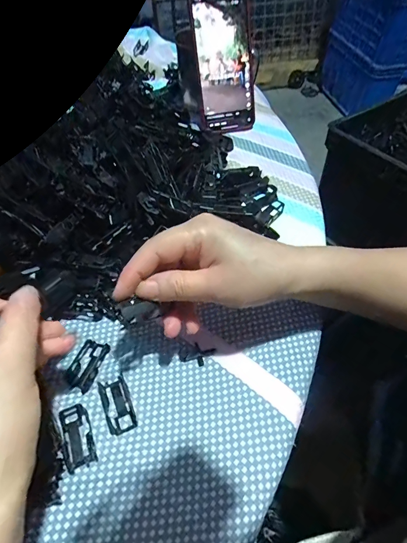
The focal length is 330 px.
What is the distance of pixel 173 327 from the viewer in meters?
0.234

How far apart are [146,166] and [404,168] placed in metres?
0.613

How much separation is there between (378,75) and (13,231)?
2394mm

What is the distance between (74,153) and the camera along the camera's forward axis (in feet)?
1.030

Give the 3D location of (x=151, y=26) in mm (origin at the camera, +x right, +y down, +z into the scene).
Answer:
(-104, -491, 668)

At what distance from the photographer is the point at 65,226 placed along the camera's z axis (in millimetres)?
299

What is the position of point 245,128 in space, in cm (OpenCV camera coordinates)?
(6.1, -20.6, 48.0)

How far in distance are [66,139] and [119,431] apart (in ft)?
0.856

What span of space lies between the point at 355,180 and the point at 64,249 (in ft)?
2.661

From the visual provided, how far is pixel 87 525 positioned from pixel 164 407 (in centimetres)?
8.2

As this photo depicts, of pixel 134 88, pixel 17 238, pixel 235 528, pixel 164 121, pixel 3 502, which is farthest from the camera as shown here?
pixel 134 88

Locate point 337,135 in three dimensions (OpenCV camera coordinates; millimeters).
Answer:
(319, -323, 795)

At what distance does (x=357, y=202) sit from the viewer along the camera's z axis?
94.4 centimetres

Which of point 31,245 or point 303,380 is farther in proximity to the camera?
point 31,245

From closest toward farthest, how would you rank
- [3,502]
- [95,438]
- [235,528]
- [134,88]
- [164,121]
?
1. [3,502]
2. [235,528]
3. [95,438]
4. [164,121]
5. [134,88]

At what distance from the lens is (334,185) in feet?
3.158

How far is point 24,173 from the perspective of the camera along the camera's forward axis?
301mm

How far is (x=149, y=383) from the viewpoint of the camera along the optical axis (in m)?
0.259

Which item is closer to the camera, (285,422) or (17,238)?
(285,422)

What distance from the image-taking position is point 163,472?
8.70 inches

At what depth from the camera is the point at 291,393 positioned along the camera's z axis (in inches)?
9.89

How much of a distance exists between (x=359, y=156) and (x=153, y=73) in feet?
1.648

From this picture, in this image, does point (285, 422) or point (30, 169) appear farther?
point (30, 169)
